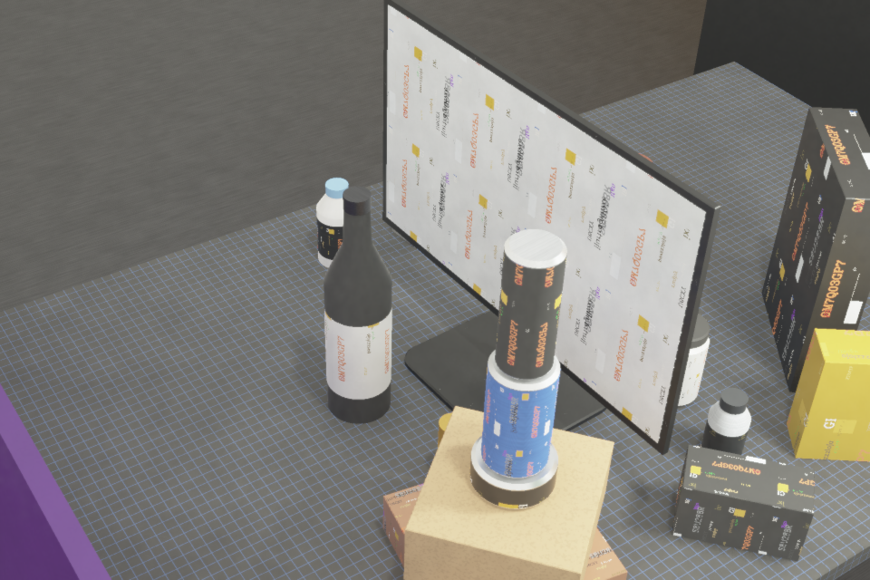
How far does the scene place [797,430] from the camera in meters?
1.428

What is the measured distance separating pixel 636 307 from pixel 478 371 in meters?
0.323

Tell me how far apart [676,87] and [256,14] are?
76.56 inches

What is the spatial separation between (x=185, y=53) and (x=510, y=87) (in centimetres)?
242.2

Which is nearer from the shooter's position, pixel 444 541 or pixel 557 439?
pixel 444 541

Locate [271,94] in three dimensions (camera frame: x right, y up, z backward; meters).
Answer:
(-0.445, 0.531, -3.353)

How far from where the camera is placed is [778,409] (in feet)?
4.898

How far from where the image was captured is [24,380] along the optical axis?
4.892ft

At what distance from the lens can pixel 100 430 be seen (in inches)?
56.32

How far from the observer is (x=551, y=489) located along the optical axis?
1.196 metres

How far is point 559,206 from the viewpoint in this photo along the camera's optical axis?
4.211 ft

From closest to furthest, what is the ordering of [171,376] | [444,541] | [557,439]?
[444,541], [557,439], [171,376]

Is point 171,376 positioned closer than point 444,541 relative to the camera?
No

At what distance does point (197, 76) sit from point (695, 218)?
2.519 m

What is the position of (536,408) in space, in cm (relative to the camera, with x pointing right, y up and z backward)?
(9.1, -10.7, -111.2)

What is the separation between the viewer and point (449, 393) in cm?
148.1

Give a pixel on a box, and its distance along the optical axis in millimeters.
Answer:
(821, 237), 1414 millimeters

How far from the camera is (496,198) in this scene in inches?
54.13
